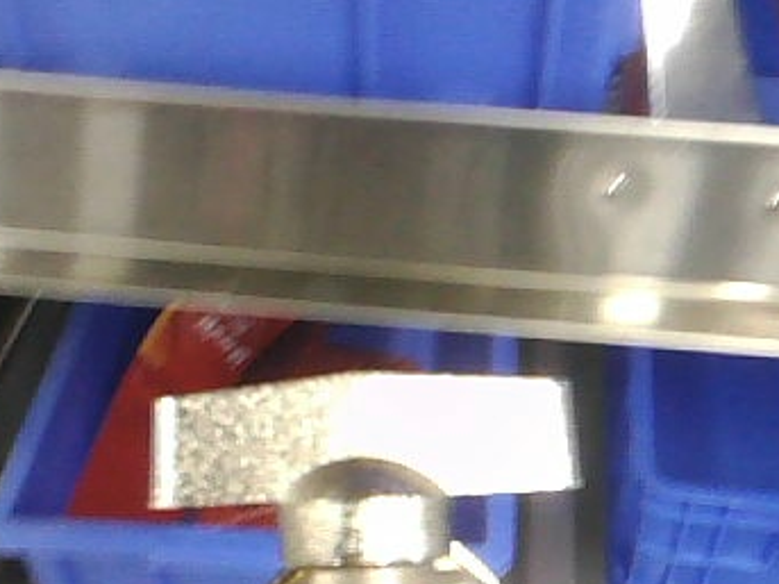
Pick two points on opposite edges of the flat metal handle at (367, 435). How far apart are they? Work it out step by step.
Real size ≈ 5.3 cm
Edge pixels: (150, 445), (572, 427)
Size in the image = √((572 - 150)² + (445 - 427)²) = 422 px
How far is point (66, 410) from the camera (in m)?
0.85
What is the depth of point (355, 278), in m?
0.46
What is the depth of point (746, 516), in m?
0.79
